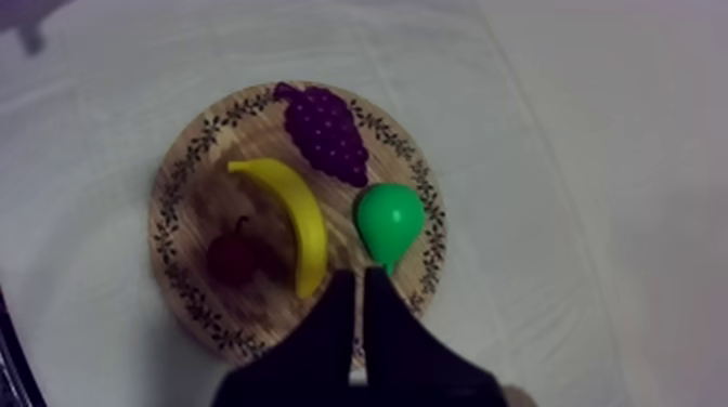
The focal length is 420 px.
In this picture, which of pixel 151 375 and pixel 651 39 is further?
pixel 651 39

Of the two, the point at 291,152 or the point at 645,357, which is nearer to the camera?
the point at 291,152

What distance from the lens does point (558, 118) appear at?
1.744 feet

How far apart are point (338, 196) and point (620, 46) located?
386 millimetres

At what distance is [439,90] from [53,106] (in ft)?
1.46

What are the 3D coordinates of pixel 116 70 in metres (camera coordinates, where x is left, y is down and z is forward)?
(0.273, -0.141, 0.365)

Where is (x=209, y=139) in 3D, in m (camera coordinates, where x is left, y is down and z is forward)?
(0.163, -0.065, 0.388)

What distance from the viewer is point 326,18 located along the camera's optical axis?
18.19 inches

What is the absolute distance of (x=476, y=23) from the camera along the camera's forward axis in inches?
21.54

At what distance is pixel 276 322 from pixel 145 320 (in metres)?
0.13

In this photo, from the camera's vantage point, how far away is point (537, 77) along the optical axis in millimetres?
533

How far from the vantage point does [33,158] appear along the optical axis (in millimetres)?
318

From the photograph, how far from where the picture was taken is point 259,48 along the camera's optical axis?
0.43 metres

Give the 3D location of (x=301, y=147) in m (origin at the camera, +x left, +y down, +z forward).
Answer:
(0.074, -0.057, 0.412)

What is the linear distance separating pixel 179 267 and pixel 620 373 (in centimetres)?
64.1

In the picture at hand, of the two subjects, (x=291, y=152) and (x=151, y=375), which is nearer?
(x=151, y=375)

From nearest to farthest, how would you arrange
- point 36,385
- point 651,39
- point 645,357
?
point 36,385, point 651,39, point 645,357

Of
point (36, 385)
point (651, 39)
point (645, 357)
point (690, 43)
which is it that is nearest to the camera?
point (36, 385)

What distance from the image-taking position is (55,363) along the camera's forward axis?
0.30 meters

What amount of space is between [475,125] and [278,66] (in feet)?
0.81

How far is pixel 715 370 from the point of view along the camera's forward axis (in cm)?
42.0

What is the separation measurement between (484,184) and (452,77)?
0.14 m

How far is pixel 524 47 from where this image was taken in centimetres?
53.0
